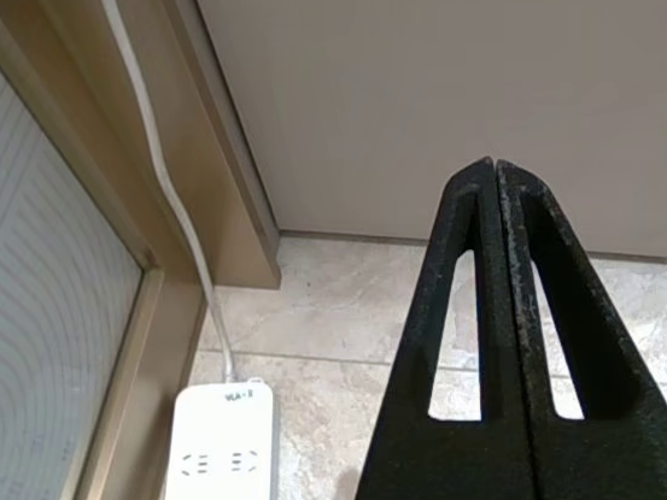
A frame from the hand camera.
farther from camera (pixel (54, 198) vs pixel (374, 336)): pixel (374, 336)
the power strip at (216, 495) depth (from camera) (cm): 70
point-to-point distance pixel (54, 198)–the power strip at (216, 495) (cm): 30
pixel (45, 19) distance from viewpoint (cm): 50
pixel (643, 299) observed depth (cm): 76
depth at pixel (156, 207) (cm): 69
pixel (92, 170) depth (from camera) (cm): 59
